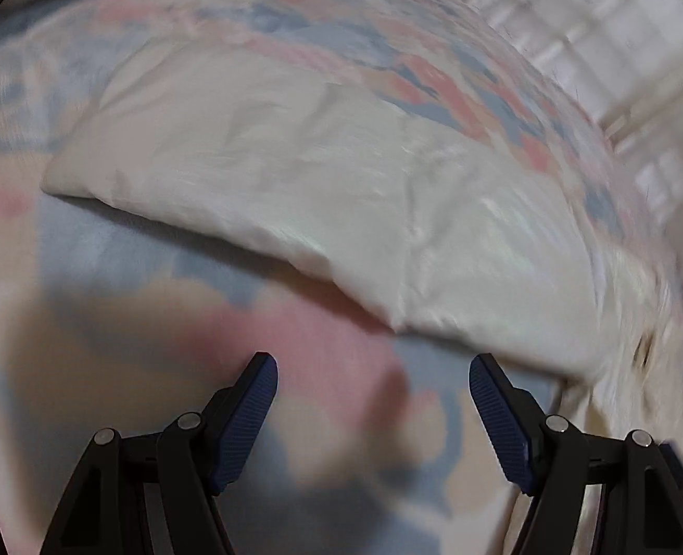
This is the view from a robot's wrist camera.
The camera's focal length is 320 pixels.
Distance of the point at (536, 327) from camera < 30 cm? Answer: Yes
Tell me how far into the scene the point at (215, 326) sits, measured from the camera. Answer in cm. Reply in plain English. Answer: The depth of the point at (215, 326) is 12.4 cm.
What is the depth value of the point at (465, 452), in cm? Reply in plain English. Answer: From the lens, the point at (465, 452) is about 14.5 cm away.
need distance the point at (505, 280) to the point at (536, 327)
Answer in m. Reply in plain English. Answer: Measured point to point, the point at (505, 280) and the point at (536, 327) are 0.037 m apart.
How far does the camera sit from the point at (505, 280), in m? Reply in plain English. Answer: The camera is separated from the point at (505, 280) by 0.172 m.
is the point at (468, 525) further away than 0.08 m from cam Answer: Yes
